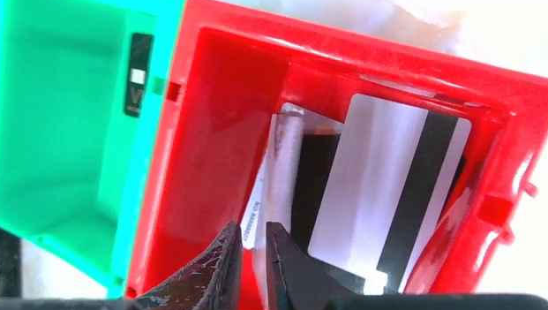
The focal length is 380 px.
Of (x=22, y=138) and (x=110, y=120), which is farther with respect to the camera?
(x=110, y=120)

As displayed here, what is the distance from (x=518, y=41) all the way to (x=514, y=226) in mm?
78

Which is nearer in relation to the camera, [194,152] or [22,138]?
[194,152]

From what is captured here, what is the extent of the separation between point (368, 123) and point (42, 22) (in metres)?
0.179

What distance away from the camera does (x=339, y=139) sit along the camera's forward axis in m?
0.189

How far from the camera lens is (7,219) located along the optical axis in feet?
0.728

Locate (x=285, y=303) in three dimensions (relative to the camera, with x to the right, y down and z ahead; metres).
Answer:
(0.002, 0.029, 0.074)

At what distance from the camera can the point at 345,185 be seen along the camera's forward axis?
0.188 metres

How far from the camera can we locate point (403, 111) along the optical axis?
0.578 ft

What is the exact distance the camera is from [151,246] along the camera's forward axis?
0.514 ft

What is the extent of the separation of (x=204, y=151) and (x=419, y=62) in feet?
0.312

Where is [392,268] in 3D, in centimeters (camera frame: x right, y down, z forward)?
(5.6, 5.4, 18.0)

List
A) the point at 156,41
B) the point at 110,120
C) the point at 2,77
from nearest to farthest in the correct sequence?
the point at 156,41 < the point at 2,77 < the point at 110,120

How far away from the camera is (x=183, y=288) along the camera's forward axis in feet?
0.264

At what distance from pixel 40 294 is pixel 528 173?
1.212ft

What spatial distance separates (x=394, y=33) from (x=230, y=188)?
109 mm

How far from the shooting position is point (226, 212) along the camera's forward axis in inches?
7.87

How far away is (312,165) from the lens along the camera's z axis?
0.640 feet

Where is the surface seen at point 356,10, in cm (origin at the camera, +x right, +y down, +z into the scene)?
(4.0, -7.0, 19.0)

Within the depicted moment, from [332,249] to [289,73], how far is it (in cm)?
9.4

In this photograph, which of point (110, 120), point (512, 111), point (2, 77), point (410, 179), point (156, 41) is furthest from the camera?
point (110, 120)

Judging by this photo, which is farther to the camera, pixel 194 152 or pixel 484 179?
pixel 194 152

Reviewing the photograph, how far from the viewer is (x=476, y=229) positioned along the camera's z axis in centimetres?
10.4
